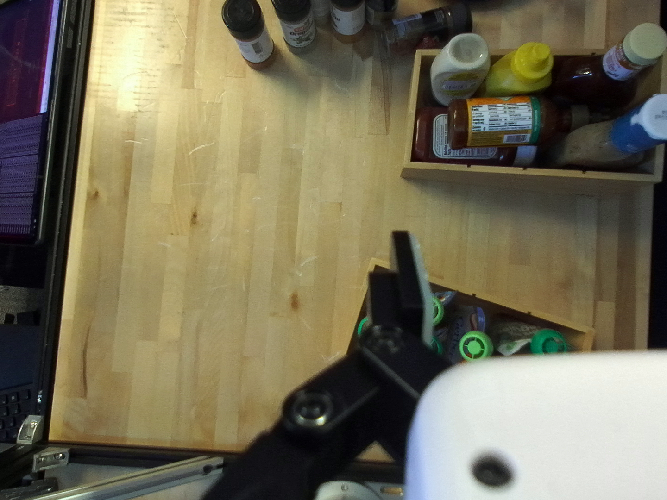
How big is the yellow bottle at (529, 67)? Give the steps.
Real size ≈ 6.6 cm
Edges: (488, 72), (552, 65)
Size in the image = √((552 − 488)² + (72 − 65)²) = 64 px
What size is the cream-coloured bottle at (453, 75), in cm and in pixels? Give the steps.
Real size ≈ 9.0 cm
Edges: (436, 99), (483, 38)
Size in the image = √((483 − 436)² + (99 − 38)²) = 77 px
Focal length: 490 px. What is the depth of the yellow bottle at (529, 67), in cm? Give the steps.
Depth = focal length × real size / size in the image = 490 × 6.6 / 64 = 50.5 cm
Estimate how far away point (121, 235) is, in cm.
64.2
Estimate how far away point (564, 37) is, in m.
0.654
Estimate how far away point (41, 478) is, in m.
0.610
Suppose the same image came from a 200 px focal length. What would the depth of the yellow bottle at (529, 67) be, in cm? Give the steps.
Depth = focal length × real size / size in the image = 200 × 6.6 / 64 = 20.6 cm
